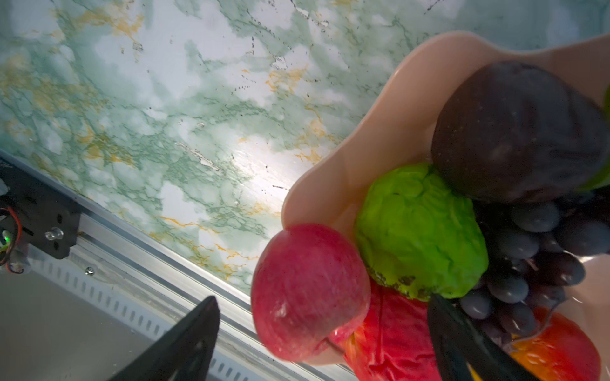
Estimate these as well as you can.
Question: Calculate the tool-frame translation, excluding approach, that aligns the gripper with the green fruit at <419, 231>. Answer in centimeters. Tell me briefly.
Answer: It's 4.7 centimetres right and 2.5 centimetres up.

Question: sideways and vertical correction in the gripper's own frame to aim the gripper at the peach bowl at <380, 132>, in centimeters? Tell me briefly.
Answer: Shift 3.5 centimetres right and 5.8 centimetres up.

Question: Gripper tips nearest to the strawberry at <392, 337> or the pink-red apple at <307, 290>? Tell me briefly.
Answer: Closest is the pink-red apple.

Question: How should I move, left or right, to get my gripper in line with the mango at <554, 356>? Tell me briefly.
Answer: Confirmed: right.

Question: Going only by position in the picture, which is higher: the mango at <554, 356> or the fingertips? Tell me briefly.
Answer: The fingertips are higher in the picture.

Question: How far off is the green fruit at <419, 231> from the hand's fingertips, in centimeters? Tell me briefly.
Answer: Roughly 5.6 centimetres.

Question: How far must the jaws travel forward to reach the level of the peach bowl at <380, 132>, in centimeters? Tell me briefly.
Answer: It's 6.0 centimetres.

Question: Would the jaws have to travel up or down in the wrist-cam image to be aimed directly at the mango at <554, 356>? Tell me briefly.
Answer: The answer is down.

